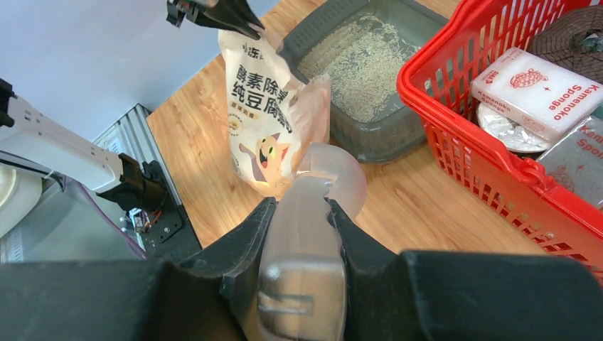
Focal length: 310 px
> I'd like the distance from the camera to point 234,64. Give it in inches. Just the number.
17.6
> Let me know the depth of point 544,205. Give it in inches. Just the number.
10.7
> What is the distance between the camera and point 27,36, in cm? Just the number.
60.4
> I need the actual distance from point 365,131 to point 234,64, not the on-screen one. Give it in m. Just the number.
0.214
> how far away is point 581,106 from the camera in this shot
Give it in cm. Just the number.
31.6
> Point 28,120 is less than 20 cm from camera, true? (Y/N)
N
